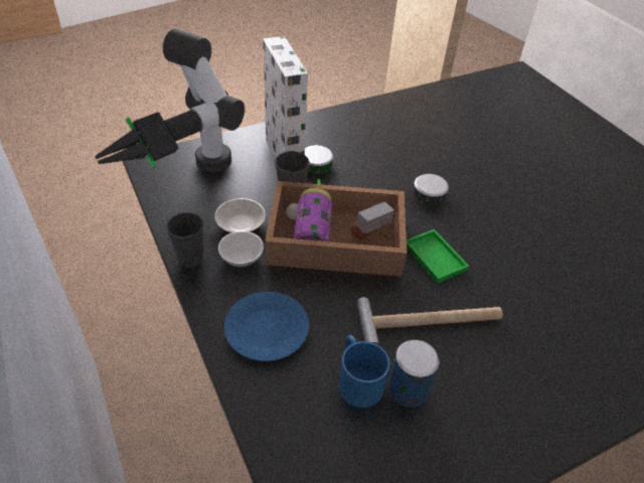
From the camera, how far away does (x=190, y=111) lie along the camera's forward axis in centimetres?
123.4

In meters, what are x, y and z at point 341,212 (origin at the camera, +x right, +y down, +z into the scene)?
(0.047, -0.070, 1.396)

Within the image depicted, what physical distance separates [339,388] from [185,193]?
0.650 meters

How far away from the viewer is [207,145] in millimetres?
1444

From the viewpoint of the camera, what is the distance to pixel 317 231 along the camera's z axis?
1234mm

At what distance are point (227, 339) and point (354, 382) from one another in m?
0.272

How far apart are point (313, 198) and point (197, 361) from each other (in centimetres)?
103.8

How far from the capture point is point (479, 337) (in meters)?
1.162

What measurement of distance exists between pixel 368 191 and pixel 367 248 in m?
0.183

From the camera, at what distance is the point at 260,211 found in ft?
4.473

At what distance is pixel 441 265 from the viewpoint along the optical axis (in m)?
1.291

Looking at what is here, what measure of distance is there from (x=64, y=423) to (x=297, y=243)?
1.811ft

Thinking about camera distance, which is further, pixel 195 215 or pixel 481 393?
pixel 195 215

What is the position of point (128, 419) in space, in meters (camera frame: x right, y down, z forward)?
(-0.647, 0.593, 1.908)

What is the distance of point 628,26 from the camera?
1.600 meters

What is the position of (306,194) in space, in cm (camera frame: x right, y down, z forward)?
(-3.6, -10.7, 131.0)

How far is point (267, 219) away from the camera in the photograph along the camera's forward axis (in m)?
1.371

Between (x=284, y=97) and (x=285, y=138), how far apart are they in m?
0.111

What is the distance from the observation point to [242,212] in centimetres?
137.8
